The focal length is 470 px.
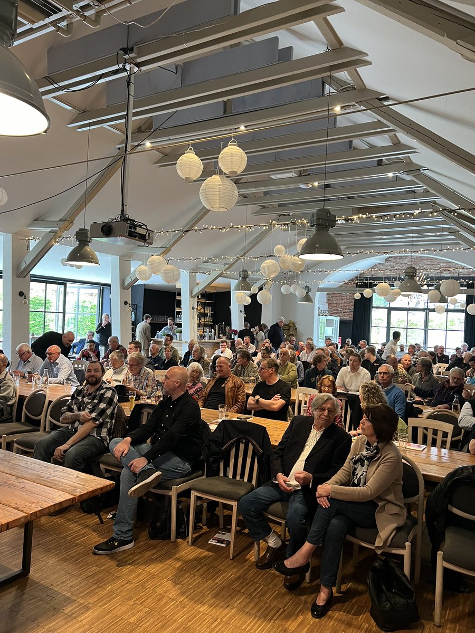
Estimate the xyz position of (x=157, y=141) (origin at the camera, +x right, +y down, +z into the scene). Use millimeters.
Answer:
(-1262, -2761, 7414)

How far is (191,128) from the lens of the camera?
681 centimetres

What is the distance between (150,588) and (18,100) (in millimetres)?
2813

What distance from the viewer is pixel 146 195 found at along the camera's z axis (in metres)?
9.42

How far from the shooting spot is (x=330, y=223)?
4.25 meters

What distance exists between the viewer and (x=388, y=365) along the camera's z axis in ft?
16.5

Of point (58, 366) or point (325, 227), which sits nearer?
point (325, 227)

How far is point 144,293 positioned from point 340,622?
48.1ft

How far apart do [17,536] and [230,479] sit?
5.49ft

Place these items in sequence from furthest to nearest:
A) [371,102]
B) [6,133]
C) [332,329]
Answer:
[332,329] → [371,102] → [6,133]

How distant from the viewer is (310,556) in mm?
2980

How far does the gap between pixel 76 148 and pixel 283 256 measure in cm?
389

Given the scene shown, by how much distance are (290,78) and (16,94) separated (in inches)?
163

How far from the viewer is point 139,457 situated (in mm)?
3762

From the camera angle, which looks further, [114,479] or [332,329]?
[332,329]

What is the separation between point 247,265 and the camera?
15562 millimetres

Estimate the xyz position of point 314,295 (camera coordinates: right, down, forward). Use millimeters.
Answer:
(3007, -811, 18266)

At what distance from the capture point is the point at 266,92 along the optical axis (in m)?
6.14

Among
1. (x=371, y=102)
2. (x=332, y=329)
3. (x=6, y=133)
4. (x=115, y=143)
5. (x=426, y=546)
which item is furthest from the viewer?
(x=332, y=329)

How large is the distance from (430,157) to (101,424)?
5.24m

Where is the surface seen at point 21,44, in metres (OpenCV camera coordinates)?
(-2.42, -3.04, 5.25)

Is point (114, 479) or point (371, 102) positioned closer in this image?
point (114, 479)

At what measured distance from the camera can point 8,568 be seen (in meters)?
3.11
